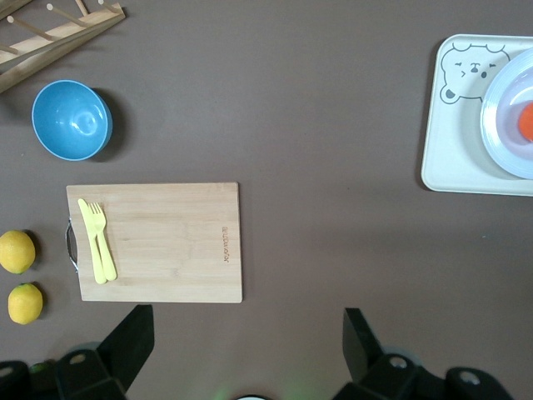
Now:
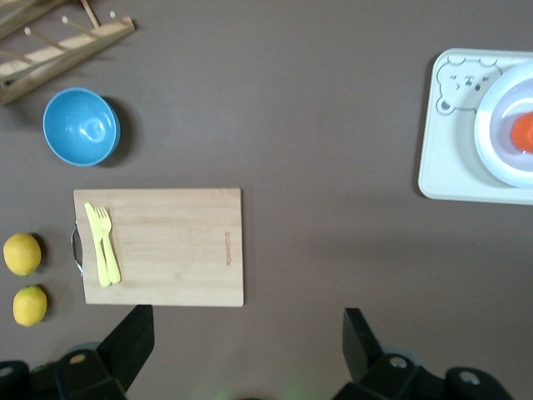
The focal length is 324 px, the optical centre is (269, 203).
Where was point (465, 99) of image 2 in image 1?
[470, 87]
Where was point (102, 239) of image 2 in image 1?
[96, 236]
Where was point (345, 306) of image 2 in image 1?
[345, 304]
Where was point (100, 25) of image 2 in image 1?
[88, 13]
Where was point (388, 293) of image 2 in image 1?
[390, 288]
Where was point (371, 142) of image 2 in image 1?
[373, 132]
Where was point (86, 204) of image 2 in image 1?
[79, 200]
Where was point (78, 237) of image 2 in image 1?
[72, 234]
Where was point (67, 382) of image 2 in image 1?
on the gripper
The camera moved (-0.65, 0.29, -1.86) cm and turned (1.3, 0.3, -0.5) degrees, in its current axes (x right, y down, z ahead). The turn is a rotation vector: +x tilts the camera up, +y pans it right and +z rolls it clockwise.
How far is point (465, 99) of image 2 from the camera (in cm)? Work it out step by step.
Same point in image 1: (470, 87)
Lens distortion: small
Corrected for the turn = (470, 87) rotated by (-1.3, -0.3, 0.5) degrees = (467, 97)
Shift in x = 467 - 465 = 2 px, too small to triangulate
Depth by eye ≈ 58.2 cm
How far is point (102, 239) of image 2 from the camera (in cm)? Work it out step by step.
Same point in image 1: (96, 236)
Lens distortion: small
Corrected for the turn = (96, 236) rotated by (-1.3, -0.3, 0.5) degrees = (93, 242)
Shift in x = 93 - 102 = -9 px, too small to triangulate
Depth by eye ≈ 63.4 cm
